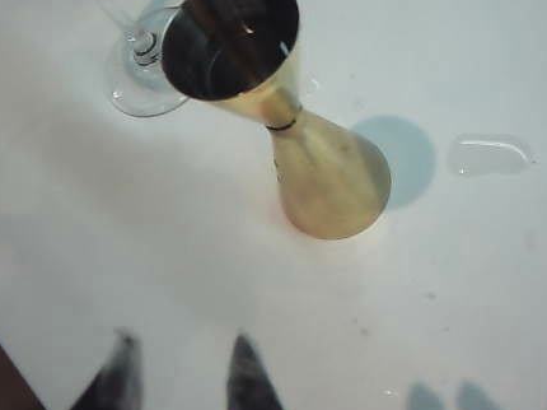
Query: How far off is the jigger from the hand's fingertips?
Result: 4 inches, roughly.
